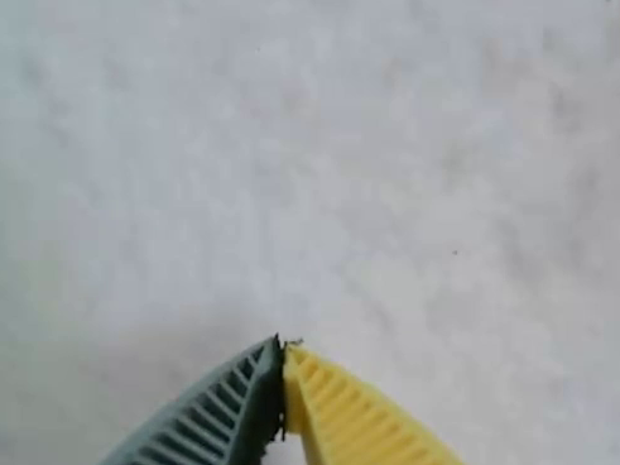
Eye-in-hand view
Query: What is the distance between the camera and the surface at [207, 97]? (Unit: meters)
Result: 0.164
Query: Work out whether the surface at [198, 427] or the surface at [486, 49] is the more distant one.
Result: surface at [486, 49]
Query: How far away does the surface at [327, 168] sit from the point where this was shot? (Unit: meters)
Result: 0.156
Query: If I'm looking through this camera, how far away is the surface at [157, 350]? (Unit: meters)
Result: 0.148
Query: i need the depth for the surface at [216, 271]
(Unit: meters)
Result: 0.152
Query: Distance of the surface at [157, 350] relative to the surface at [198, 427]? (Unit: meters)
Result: 0.056
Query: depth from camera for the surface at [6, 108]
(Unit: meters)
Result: 0.168
